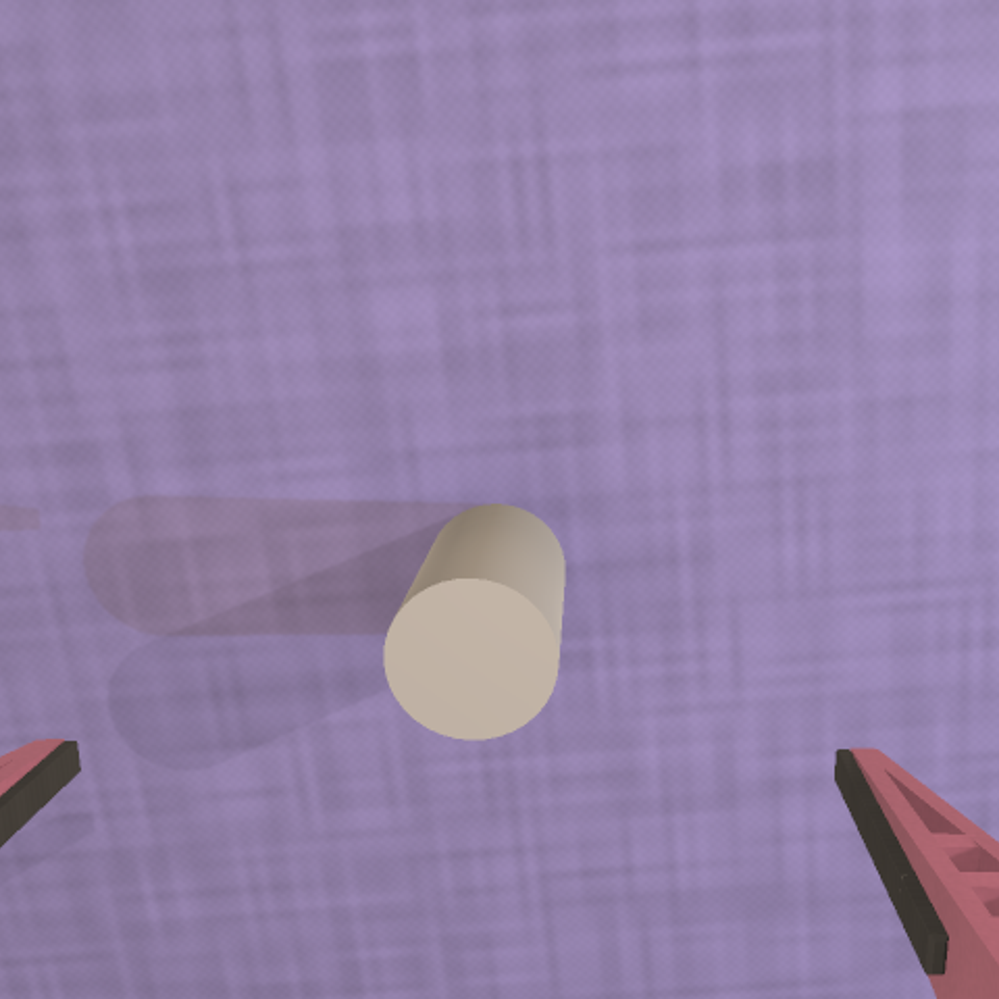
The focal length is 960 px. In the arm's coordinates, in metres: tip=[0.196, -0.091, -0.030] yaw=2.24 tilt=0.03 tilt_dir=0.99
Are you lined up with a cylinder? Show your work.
Cylinder: at (479, 625)
Where the gripper would land: (495, 611)
Gap right in the image ≈ -0.002 m
Gap up in the image ≈ -0.003 m
Image right, in the arm's axes = (cos(yaw), sin(yaw)) = (cos(2.24), sin(2.24)) = (-0.620, 0.784)
Image up, in the arm's axes = (-sin(yaw), cos(yaw)) = (-0.784, -0.620)
Move = gap right * image right + gap up * image up = -0.002 * (-0.620, 0.784) + (-0.003) * (-0.784, -0.620) = (0.004, 0.000) m
Goal = tip + move = (0.196, -0.091) + (0.004, 0.000) = (0.200, -0.091) m
Distance to move = sqrt(0.004^2 + 0.000^2) = 0.004 m
Lined up (within 0.02 m)? 0.004 < 0.02, so yes
